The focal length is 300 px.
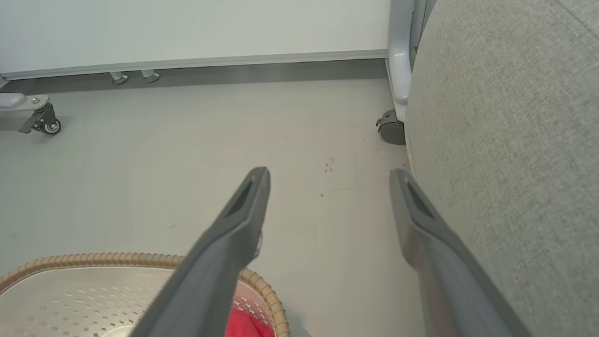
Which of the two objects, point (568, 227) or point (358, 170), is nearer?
point (568, 227)

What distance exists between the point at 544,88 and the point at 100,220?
1.975 ft

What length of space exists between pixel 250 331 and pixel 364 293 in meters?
0.167

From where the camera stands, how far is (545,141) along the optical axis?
0.128 metres

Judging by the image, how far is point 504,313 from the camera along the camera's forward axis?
5.9 cm

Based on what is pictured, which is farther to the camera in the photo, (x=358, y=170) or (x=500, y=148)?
(x=358, y=170)

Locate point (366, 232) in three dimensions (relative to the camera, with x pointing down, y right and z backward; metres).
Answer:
(0.092, 0.096, -0.434)

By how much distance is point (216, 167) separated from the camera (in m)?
0.555

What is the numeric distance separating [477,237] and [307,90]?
1.790ft

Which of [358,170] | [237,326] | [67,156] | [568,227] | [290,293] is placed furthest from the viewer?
[67,156]

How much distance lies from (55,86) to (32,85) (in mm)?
89

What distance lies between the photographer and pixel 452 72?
22.1cm

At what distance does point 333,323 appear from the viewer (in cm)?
36.8

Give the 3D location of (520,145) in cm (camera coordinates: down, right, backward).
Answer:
(-1.1, 10.9, -14.0)

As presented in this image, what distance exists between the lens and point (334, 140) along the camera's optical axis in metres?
0.555

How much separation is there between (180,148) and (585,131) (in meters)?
0.600

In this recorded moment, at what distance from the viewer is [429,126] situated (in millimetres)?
267

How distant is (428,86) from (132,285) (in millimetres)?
351

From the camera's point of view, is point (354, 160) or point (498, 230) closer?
point (498, 230)

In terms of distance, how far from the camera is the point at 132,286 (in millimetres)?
317

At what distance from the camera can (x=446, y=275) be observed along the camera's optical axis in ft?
0.227

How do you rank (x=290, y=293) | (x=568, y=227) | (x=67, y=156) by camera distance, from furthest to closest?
(x=67, y=156) > (x=290, y=293) > (x=568, y=227)

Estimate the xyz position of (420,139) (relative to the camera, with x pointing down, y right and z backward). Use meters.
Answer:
(-0.029, 0.122, -0.295)
